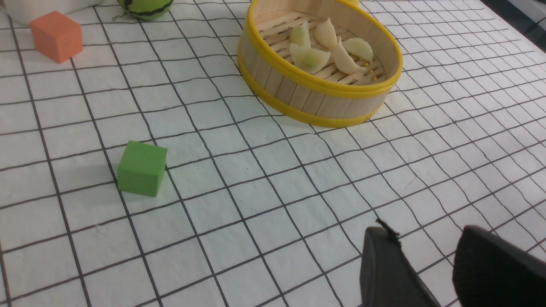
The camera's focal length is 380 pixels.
So how much further back is the point at 534,53 than the steamer at 316,99, then?
49.4cm.
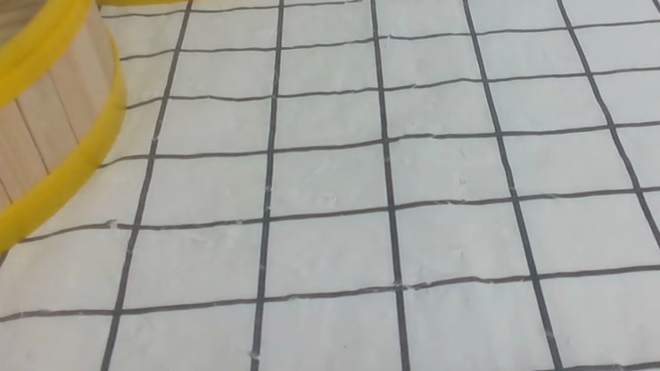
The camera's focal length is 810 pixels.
So how much further back is the point at 383,21 than the point at 504,98, then?
5.6cm.
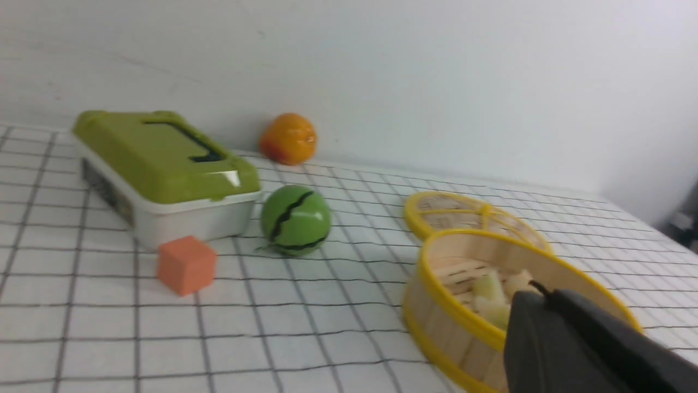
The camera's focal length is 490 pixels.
So how much further back is the point at 103,45 than the steamer at 437,327, then?
20.7cm.
